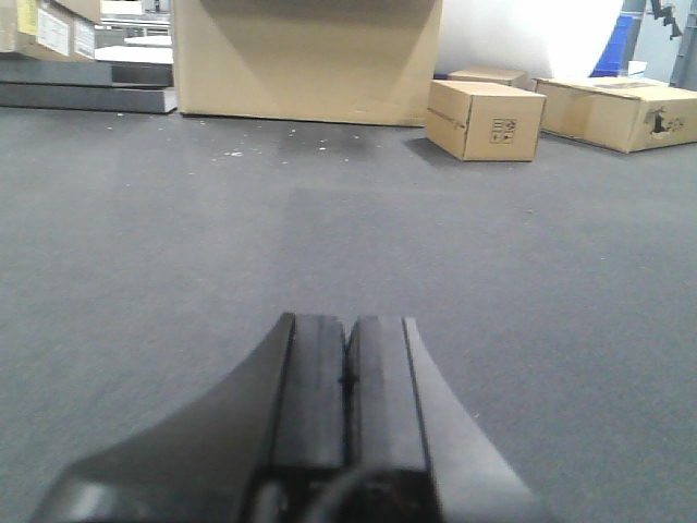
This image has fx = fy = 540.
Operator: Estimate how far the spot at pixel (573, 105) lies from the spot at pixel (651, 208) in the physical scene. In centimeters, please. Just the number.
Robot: 35.4
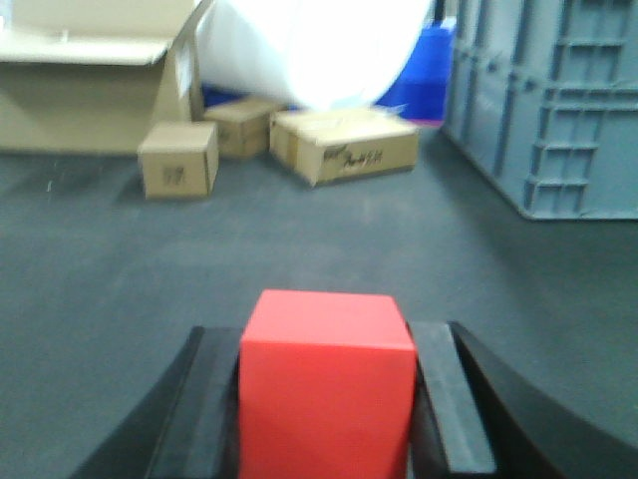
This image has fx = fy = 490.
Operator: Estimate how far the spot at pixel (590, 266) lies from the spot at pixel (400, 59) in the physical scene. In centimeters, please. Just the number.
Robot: 80.1
